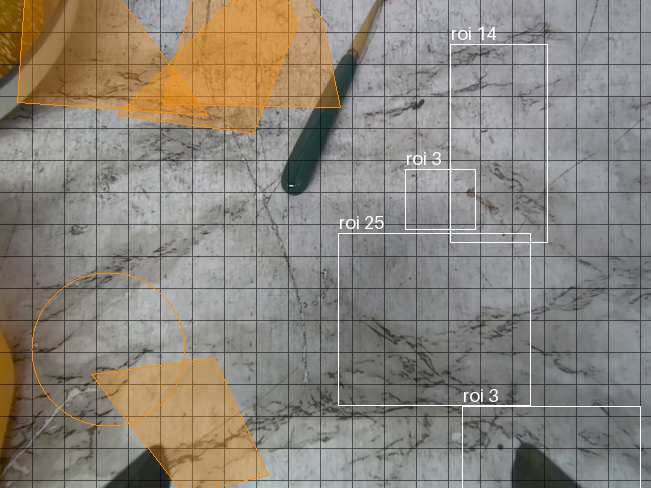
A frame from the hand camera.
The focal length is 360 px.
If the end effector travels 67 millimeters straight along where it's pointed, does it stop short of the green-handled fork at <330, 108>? Yes
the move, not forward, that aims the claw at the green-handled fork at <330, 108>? Left: 8 millimeters, then up: 74 millimeters
